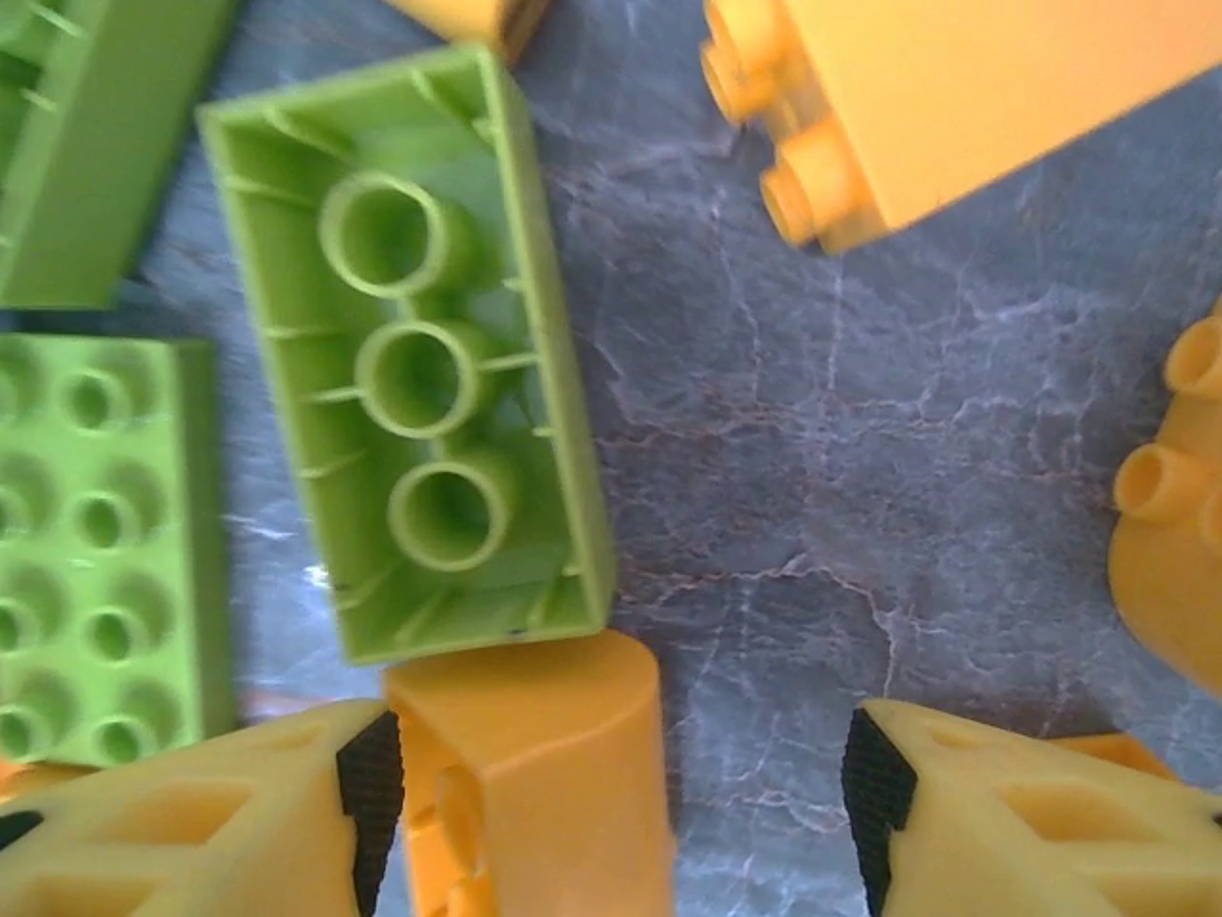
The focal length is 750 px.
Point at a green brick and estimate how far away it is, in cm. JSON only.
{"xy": [411, 363], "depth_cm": 9.0}
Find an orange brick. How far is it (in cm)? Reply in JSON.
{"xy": [537, 765], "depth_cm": 8.4}
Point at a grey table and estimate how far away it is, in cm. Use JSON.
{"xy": [764, 478], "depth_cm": 10.3}
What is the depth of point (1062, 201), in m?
0.094
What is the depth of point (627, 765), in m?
0.094
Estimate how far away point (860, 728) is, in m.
0.088
